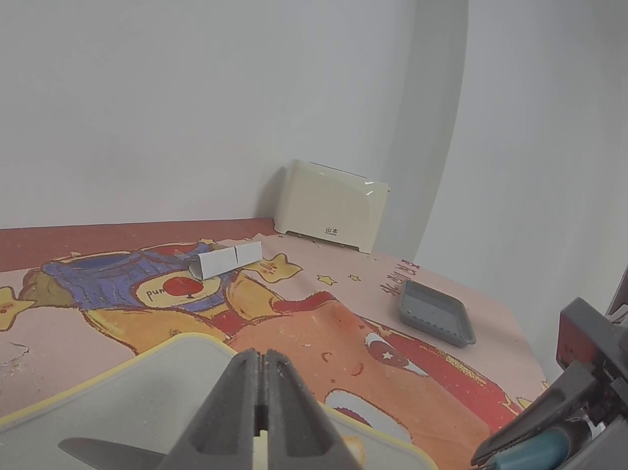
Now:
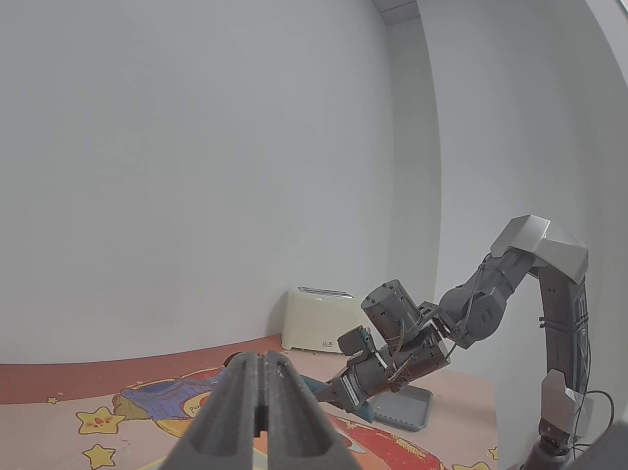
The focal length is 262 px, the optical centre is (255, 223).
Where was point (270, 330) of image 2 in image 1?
[260, 210]
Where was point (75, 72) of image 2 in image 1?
out of view
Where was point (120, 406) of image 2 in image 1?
[34, 286]
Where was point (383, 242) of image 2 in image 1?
[385, 146]
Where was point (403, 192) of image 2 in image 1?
[413, 100]
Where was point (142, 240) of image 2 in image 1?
[99, 50]
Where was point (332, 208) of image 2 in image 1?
[345, 85]
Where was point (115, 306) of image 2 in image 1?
[50, 144]
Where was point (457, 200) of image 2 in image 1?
[473, 117]
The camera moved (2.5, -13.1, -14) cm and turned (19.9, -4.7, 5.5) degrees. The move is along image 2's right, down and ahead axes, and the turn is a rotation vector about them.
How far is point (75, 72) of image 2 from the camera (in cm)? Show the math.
Match in image 1: out of view, so can't triangulate
Depth by eye ≈ 37.0 cm
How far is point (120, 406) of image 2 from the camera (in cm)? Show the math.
Match in image 1: (34, 286)
Lens distortion: too large to triangulate
Depth by eye ≈ 30.3 cm
